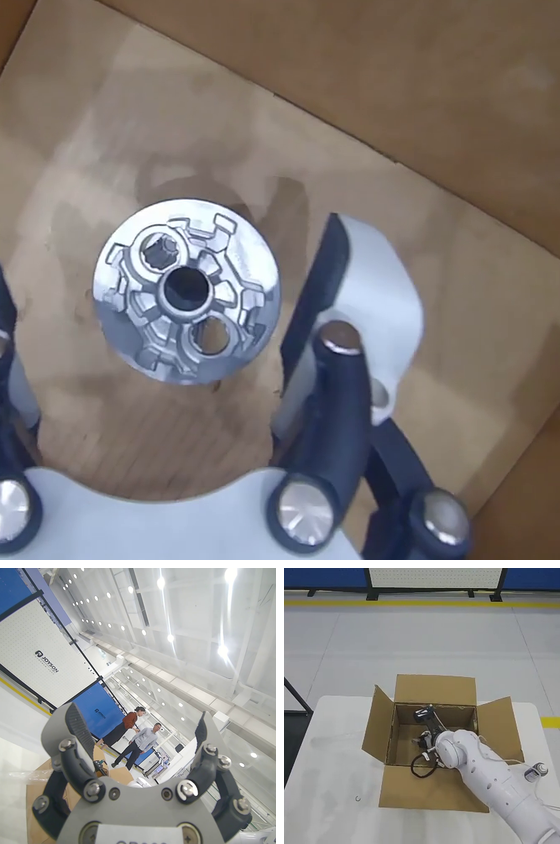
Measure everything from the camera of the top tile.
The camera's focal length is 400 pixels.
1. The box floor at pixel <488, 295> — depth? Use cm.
It's roughly 20.1 centimeters from the lens.
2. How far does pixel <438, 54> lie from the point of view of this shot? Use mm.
It's about 99 millimeters away.
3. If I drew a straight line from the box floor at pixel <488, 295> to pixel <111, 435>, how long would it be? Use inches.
~7.0 inches
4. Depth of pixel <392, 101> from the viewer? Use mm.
Approximately 132 millimeters.
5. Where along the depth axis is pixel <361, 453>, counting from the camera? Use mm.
Around 79 millimeters.
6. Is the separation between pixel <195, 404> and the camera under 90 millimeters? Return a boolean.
false
